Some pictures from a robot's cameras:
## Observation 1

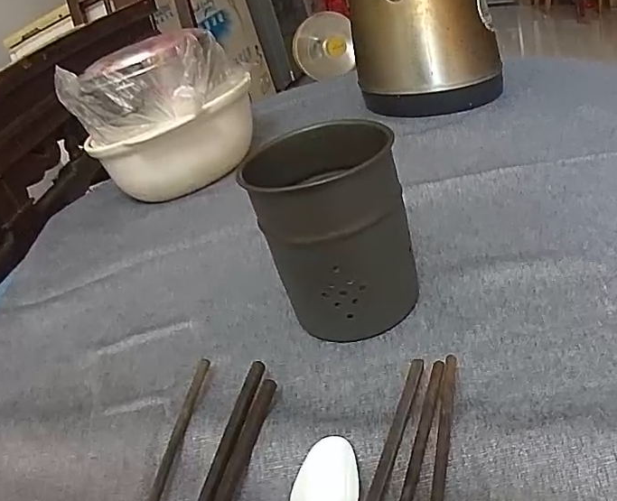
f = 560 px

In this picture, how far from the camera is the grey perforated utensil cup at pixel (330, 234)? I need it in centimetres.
25.9cm
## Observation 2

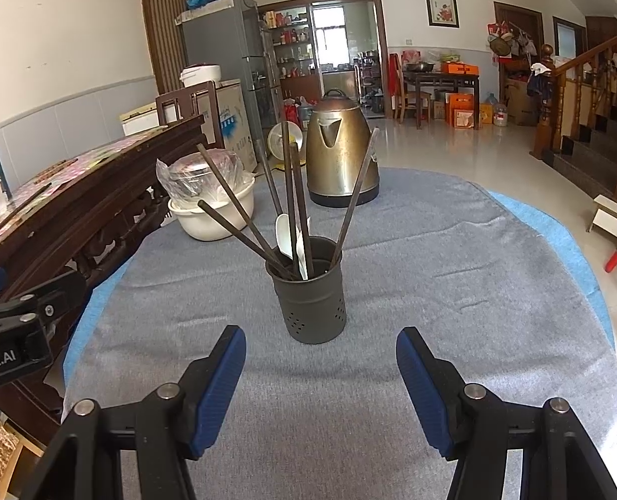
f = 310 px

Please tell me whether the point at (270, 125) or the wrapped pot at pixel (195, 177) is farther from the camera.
The point at (270, 125)
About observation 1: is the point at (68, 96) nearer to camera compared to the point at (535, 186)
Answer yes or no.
No
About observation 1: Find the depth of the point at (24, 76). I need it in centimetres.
62.7cm
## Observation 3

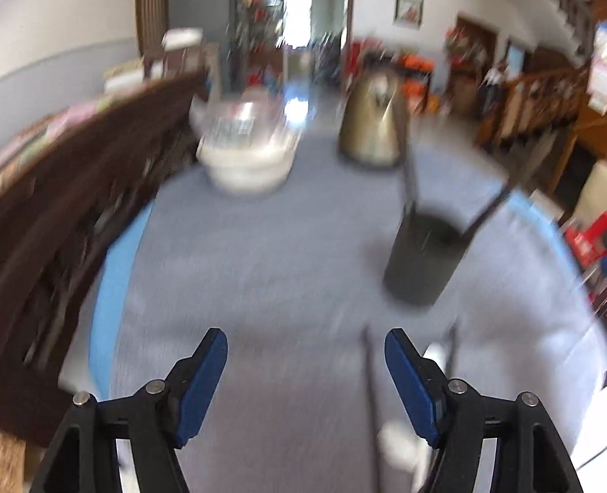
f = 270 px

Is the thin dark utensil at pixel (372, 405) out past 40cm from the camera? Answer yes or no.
No
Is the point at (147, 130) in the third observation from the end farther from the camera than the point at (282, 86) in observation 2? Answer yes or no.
No
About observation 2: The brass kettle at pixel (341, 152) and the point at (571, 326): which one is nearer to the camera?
The point at (571, 326)
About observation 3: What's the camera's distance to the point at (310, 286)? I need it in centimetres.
32.1cm
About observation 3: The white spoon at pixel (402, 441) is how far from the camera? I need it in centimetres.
18.8cm
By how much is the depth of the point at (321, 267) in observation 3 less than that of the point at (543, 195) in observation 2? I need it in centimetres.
138.7cm
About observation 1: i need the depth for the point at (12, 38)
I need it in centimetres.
165.8cm
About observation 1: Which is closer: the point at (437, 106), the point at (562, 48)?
The point at (437, 106)
